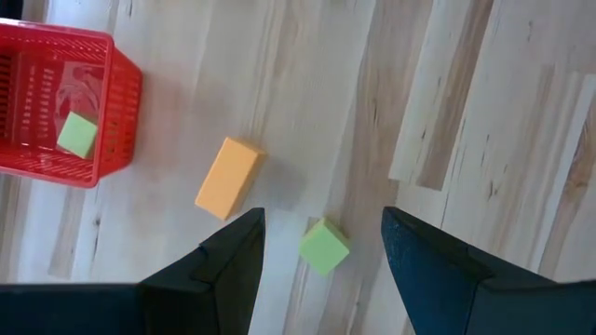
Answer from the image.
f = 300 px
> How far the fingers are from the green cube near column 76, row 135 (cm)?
Distance is 24.3 cm.
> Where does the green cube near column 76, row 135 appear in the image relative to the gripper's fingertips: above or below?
In the image, the green cube near column 76, row 135 is above the gripper's fingertips.
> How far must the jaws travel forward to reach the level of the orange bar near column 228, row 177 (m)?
Approximately 0.124 m.
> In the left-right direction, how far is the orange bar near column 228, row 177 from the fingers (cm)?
For the orange bar near column 228, row 177: 6.7 cm to the left.
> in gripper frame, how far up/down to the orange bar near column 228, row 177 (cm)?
The gripper's vertical error to the orange bar near column 228, row 177, expressed in its own frame, is 3.1 cm down.
